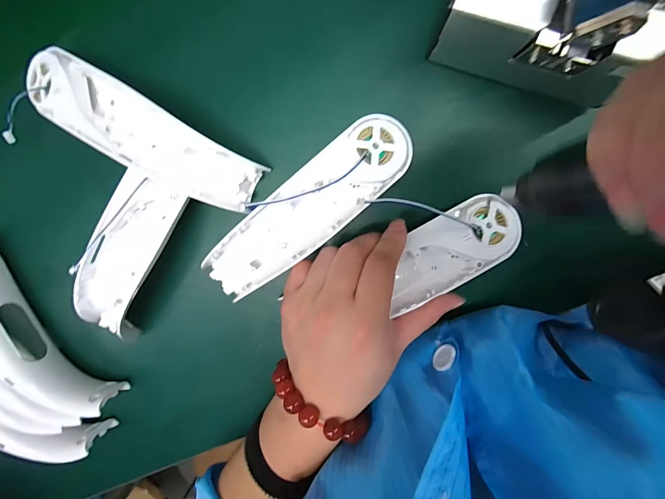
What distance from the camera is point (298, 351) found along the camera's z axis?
0.236 meters

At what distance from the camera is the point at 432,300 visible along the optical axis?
0.241m

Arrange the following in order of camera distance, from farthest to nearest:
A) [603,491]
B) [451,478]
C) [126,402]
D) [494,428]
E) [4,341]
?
[126,402], [4,341], [494,428], [451,478], [603,491]

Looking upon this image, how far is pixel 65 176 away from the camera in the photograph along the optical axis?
327 mm

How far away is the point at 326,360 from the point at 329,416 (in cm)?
4.2

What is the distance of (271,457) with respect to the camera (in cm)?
24.8

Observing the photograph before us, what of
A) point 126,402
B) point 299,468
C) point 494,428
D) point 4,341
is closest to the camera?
point 494,428

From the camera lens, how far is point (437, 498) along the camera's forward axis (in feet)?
0.524

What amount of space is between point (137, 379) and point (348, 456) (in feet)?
0.794

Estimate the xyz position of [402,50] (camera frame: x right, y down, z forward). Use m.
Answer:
(0.055, -0.157, 0.264)

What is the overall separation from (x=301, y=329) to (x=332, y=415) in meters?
0.063

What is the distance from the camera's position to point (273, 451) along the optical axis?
24.9 centimetres

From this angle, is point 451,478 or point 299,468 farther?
point 299,468

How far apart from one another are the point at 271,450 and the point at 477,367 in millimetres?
161

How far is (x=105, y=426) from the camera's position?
34.4 centimetres

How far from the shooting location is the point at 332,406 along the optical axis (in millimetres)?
227

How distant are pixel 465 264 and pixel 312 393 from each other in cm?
15.0

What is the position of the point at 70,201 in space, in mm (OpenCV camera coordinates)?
(-264, -49, 336)

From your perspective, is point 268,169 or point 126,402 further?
point 126,402

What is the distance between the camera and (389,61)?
0.268 m

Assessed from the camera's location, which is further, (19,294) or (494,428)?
(19,294)

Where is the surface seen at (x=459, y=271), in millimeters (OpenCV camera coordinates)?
(99, 17, 260)

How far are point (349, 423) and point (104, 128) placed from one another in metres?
0.286
